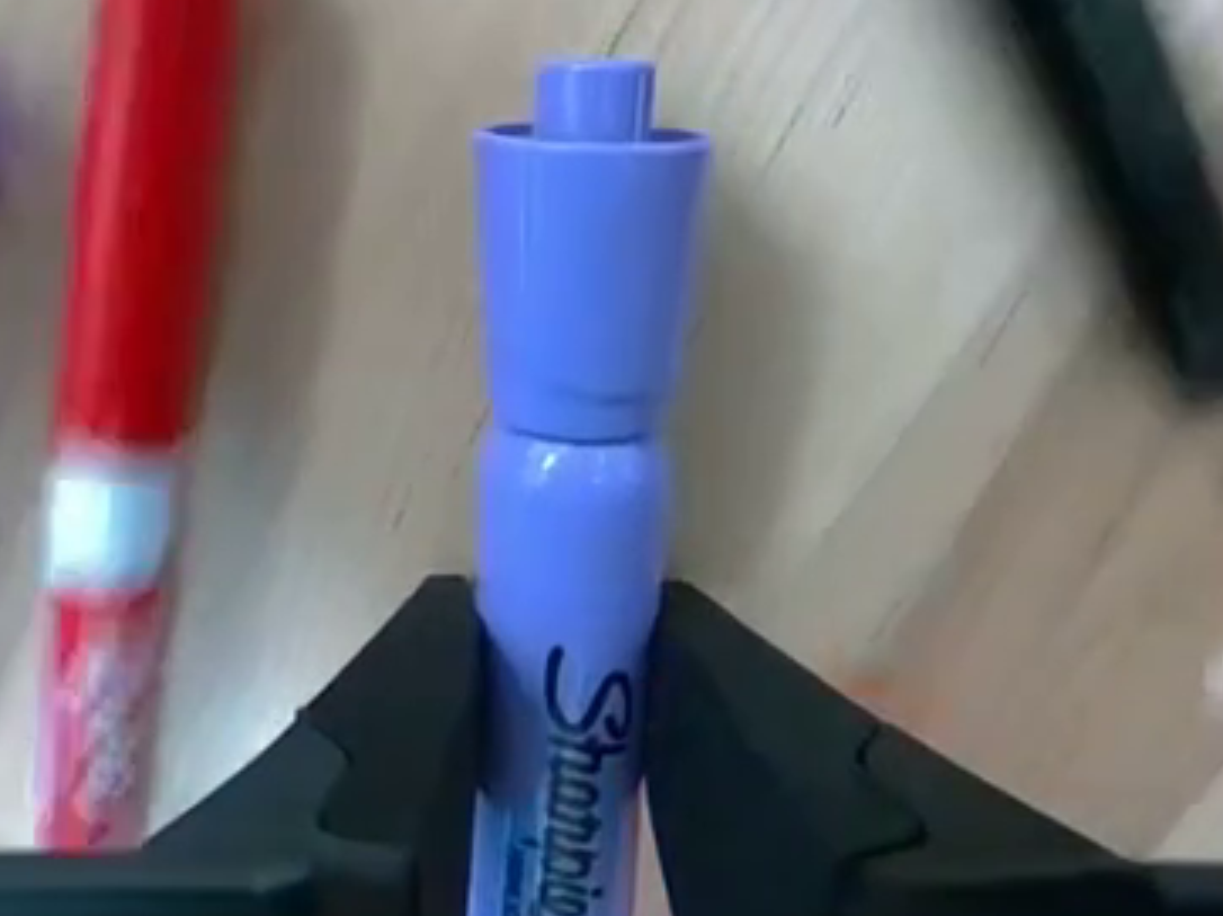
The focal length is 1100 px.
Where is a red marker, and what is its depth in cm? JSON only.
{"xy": [163, 21], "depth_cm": 8.3}
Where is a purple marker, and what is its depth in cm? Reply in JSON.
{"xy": [589, 180], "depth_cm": 7.7}
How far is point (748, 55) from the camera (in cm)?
9.0
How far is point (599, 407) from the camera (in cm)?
8.3
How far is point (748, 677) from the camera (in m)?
0.08
